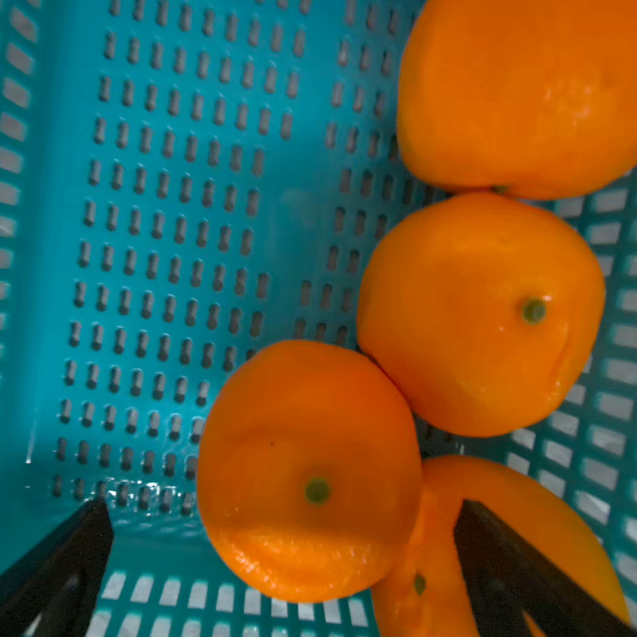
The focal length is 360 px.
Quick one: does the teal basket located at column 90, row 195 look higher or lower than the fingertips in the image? In the image, the teal basket located at column 90, row 195 appears higher than the fingertips.
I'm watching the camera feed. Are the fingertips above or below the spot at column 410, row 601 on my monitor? In the shot, the fingertips are above the spot at column 410, row 601.
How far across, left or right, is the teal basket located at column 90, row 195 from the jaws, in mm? 79 mm to the left, more or less.
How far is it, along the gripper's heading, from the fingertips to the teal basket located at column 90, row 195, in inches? It's 3.5 in.
